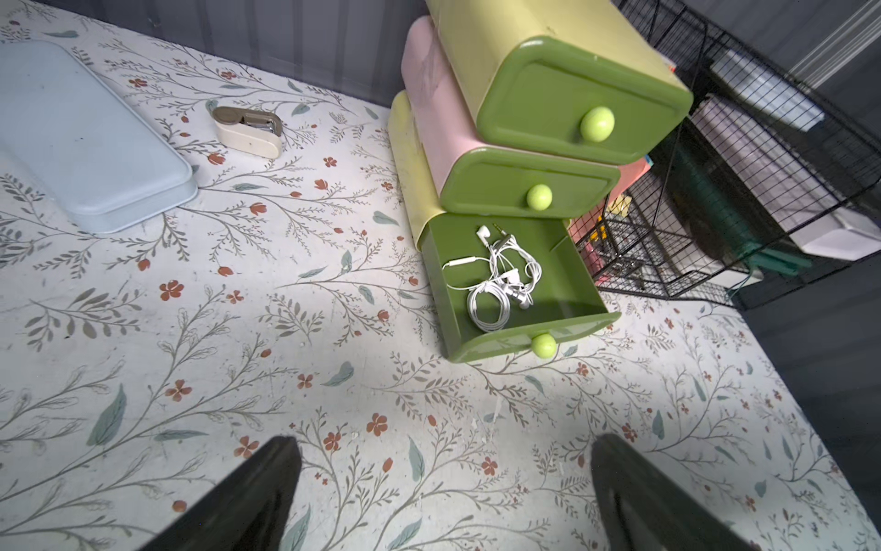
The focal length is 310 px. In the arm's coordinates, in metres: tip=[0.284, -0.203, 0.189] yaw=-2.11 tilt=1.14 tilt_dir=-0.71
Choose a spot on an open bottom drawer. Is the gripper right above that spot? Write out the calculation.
Open bottom drawer: at (572, 287)
Where the gripper would land: (358, 490)
Offset right in the image ~ 0.232 m
Offset up in the image ~ 0.206 m
Image right, in the arm's axes = (cos(yaw), sin(yaw)) = (cos(-2.11), sin(-2.11)) = (-0.513, -0.858)
Image up, in the arm's axes = (-sin(yaw), cos(yaw)) = (0.858, -0.513)
Move = offset right * image right + offset up * image up = 0.232 * (-0.513, -0.858) + 0.206 * (0.858, -0.513) = (0.058, -0.305) m
Target = tip + move = (0.284, -0.203) + (0.058, -0.305) = (0.342, -0.508) m
Length of the move = sqrt(0.058**2 + (-0.305)**2) = 0.310 m
Lined up (within 0.02 m)? 0.310 >= 0.02, so no
